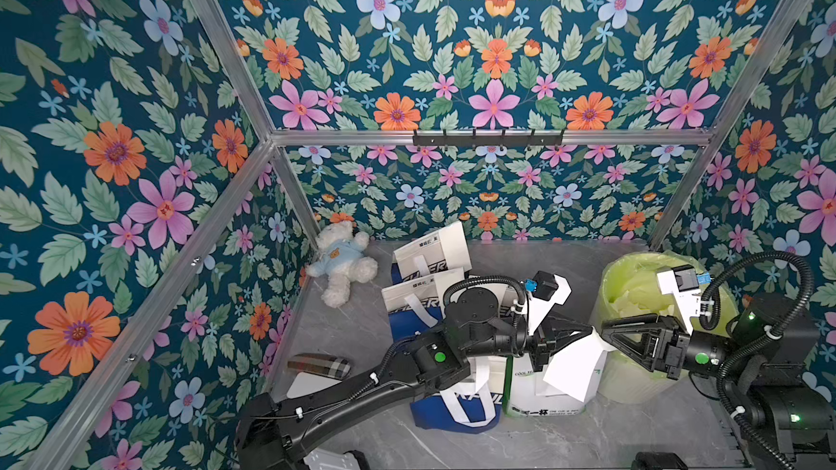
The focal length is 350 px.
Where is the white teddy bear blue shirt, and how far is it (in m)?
(343, 261), 1.071 m
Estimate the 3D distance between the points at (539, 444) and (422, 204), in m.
0.777
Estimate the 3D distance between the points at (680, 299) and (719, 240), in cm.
64.8
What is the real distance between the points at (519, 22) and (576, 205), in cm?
56.7
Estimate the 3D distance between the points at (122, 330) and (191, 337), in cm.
16.5
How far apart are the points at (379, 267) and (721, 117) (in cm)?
99.9
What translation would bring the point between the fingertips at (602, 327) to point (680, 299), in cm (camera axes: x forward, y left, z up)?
-5.0, -8.7, 4.5
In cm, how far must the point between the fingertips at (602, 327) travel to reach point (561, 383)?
11.3
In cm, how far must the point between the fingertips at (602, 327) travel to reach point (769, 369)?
19.3
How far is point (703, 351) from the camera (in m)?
0.459
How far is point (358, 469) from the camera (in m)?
0.645
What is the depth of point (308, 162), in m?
1.030
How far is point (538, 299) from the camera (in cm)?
49.1
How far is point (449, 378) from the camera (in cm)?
49.8
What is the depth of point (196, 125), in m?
0.726
